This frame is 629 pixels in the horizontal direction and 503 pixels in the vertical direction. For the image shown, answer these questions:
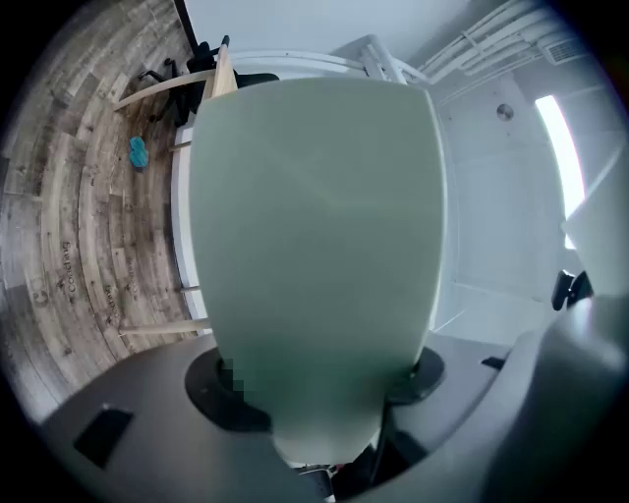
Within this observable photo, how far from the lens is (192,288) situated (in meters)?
1.019

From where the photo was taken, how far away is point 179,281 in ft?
3.215

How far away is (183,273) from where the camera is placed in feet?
3.298

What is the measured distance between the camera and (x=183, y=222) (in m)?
0.938
